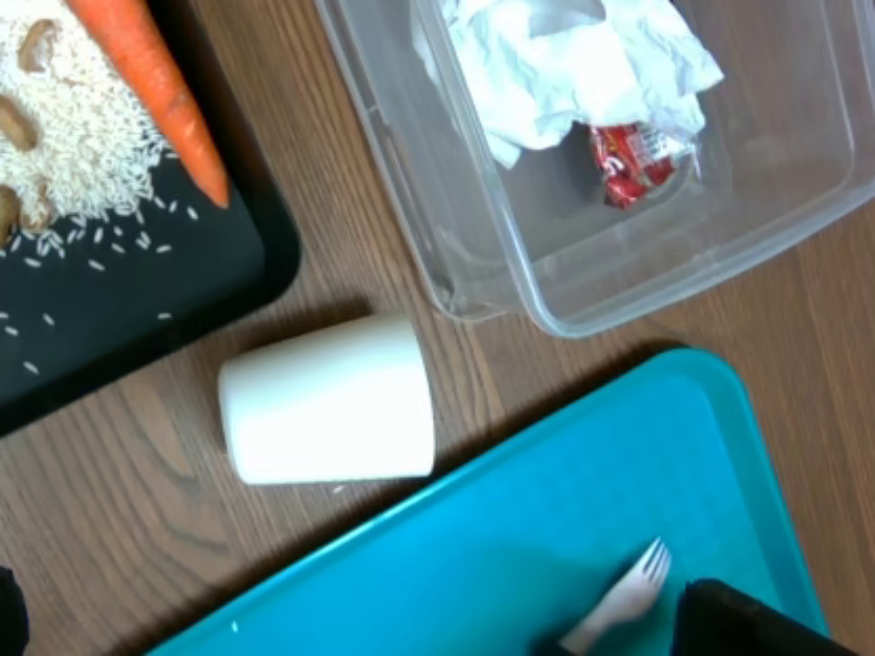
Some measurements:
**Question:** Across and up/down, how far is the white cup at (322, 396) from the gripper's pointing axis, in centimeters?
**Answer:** 1.1 cm left, 6.3 cm down

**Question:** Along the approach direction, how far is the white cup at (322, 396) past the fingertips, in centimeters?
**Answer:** 17.5 cm

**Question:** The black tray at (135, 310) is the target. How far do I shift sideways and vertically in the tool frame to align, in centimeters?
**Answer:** 9.9 cm left, 4.5 cm down

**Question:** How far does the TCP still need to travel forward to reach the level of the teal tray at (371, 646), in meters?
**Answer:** 0.192 m

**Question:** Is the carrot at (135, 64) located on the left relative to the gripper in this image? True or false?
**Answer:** True

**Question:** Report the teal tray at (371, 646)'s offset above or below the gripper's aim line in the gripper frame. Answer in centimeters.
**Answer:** 22.6 cm down

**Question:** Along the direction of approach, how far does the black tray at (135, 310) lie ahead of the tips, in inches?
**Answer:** 8.8 in

